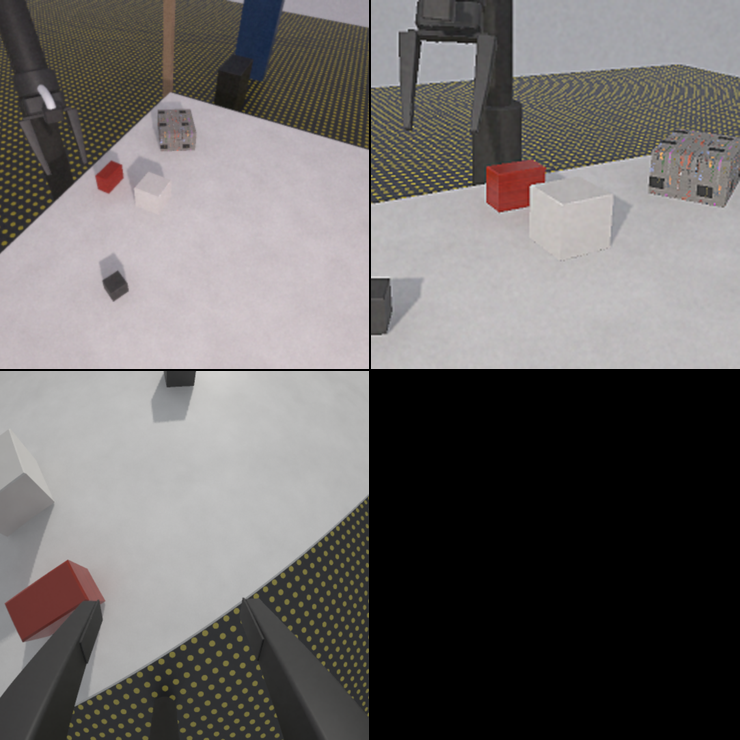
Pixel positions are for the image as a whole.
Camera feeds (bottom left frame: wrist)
Input: Estimate how far from the lens the spot at (12, 603) is.
Output: 0.138 m
Input: what is distance of the block seen at (51, 600) to the camera
Output: 0.141 m
Input: How far is the spot at (110, 550) from me, looking through this camera?
Output: 0.195 m
Input: Please tell me the depth of the spot at (117, 686) as seen from the camera.
Output: 0.861 m
Input: What's the distance from my viewpoint to the spot at (139, 540)?
Output: 0.198 m
